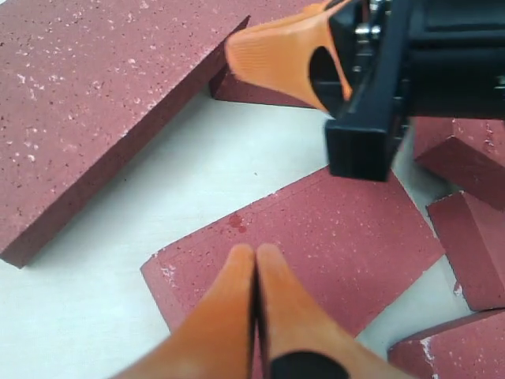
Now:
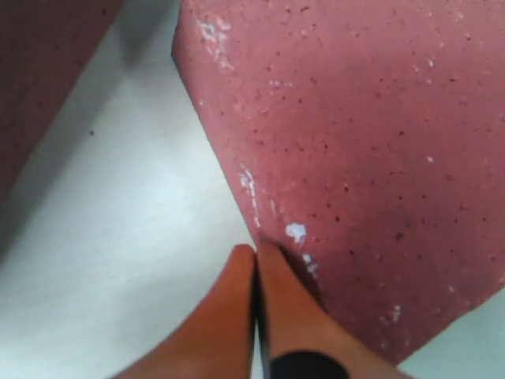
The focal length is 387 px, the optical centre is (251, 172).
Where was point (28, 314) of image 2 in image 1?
[80, 256]
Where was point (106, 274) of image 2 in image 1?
[120, 245]
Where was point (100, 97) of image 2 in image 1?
[132, 168]
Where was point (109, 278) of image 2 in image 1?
[120, 247]
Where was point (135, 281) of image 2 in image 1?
[132, 251]
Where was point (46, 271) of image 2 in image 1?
[93, 238]
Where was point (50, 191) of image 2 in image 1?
[102, 204]
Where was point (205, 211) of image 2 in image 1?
[171, 226]
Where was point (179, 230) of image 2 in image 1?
[157, 233]
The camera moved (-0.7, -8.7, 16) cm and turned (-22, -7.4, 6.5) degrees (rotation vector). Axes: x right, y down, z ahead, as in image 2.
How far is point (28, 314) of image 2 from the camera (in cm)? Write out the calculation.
Match in image 1: (80, 256)
Lens distortion: small
With the camera's turn undone = (80, 256) rotated by (22, 7.4, -6.5) degrees = (141, 120)
Disparity in y = 120 - 314 = -194 px
Pixels from centre = 120 - 172 = -52 px
Depth = (focal length * move down - pixels from centre * move ahead) / disparity = (387 * (-8.7) - (-52) * 16) / (-194) = (-3366.9 - (-832)) / (-194) = -2534.9 / (-194) = 13.1 cm
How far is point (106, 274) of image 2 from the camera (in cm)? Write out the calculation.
Match in image 1: (120, 245)
Lens distortion: small
With the camera's turn undone = (120, 245) rotated by (22, 7.4, -6.5) degrees = (175, 106)
Disparity in y = 106 - 274 = -168 px
Pixels from centre = 106 - 172 = -66 px
Depth = (focal length * move down - pixels from centre * move ahead) / disparity = (387 * (-8.7) - (-66) * 16) / (-168) = (-3366.9 - (-1056)) / (-168) = -2310.9 / (-168) = 13.8 cm
